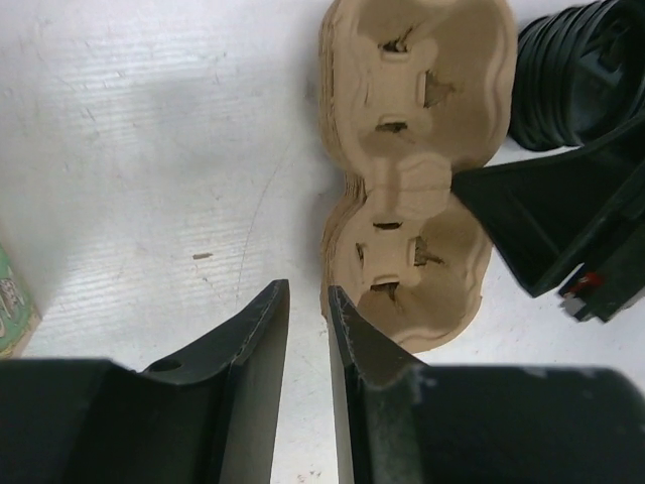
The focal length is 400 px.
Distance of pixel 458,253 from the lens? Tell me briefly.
250 mm or so.
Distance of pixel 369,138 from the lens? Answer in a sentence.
It's about 223 mm away.
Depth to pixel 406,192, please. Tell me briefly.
Approximately 213 mm.
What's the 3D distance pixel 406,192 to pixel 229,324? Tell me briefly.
Roughly 141 mm in a straight line.
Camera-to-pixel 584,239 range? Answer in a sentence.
The camera is 151 mm from pixel 584,239.
